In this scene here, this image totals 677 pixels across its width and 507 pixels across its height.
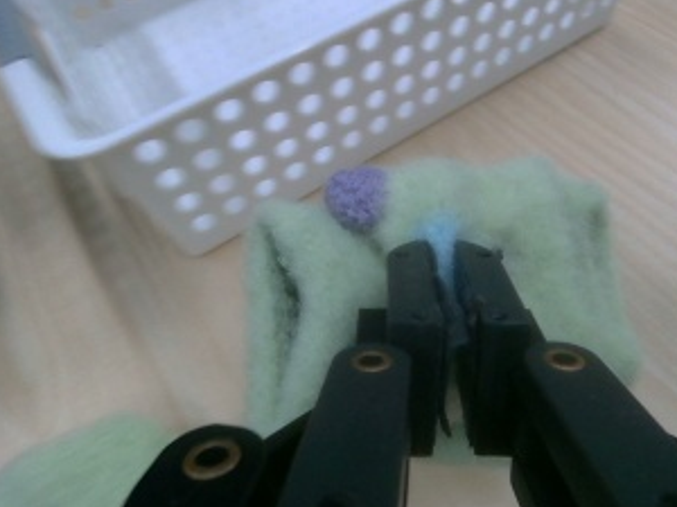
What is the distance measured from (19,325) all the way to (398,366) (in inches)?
8.70

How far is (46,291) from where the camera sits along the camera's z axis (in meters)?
0.239

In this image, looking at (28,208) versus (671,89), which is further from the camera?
(28,208)

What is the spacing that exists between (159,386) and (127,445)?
2.3 centimetres

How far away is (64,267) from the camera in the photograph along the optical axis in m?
0.244

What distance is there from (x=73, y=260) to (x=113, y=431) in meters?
0.090

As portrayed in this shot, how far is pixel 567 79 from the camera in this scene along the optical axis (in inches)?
9.88

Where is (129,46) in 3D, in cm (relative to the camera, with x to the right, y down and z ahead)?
(-13.1, -13.2, 32.4)

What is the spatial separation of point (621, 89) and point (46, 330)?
0.301 meters

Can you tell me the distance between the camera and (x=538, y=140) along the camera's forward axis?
0.768 feet

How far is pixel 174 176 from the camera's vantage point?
0.611 ft

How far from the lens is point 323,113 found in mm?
200

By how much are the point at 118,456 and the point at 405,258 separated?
15.0 cm

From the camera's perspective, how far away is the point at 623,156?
0.221 metres

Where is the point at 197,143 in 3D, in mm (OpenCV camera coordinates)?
(-49, -39, 179)

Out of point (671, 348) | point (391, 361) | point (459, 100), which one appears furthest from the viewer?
point (459, 100)

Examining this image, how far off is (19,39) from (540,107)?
0.230m

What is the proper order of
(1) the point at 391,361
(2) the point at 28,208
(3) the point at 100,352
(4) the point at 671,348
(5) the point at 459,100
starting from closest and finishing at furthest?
(1) the point at 391,361
(4) the point at 671,348
(3) the point at 100,352
(5) the point at 459,100
(2) the point at 28,208

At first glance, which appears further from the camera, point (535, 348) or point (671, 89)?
point (671, 89)

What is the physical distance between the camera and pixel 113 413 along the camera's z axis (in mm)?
203

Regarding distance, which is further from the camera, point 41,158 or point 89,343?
point 41,158

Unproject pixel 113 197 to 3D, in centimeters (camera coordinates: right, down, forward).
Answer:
(-11.2, -2.9, 26.1)

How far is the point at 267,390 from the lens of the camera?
11.4cm
